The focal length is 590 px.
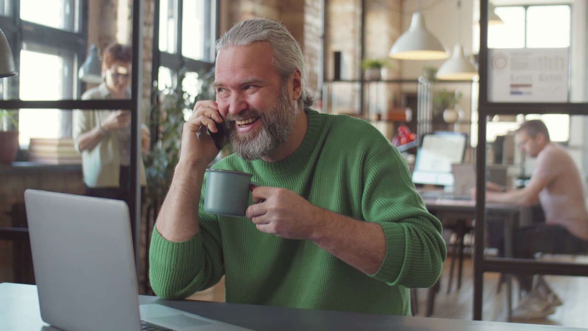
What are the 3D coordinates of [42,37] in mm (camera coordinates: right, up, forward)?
(-949, 485, 2227)

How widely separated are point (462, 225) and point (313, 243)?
11.2 ft

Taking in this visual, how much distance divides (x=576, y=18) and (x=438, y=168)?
294 cm

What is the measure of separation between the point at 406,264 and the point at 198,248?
485mm

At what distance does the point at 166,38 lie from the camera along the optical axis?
4770 millimetres

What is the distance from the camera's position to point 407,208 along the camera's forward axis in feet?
4.35

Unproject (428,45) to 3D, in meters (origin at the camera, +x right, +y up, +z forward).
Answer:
(1.05, 0.94, 4.61)

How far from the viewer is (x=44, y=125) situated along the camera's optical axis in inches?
89.3

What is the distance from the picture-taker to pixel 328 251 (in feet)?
4.11

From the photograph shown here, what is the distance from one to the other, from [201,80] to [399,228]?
3.08 metres

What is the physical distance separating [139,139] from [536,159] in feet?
4.58

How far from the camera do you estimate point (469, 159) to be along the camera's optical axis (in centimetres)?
739

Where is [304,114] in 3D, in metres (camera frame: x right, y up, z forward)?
(0.03, 0.14, 1.57)

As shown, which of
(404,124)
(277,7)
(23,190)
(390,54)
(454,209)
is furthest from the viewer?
(404,124)

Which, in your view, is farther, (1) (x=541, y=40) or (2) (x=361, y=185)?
(1) (x=541, y=40)

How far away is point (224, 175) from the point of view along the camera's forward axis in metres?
1.14

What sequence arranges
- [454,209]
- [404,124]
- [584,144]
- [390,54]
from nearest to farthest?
[584,144], [454,209], [390,54], [404,124]

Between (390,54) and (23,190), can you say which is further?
(390,54)

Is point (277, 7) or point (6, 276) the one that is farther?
point (277, 7)

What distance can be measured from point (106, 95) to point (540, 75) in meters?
1.52

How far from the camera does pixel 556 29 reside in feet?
6.58

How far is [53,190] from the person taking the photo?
232cm

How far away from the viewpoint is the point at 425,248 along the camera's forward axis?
1.30m
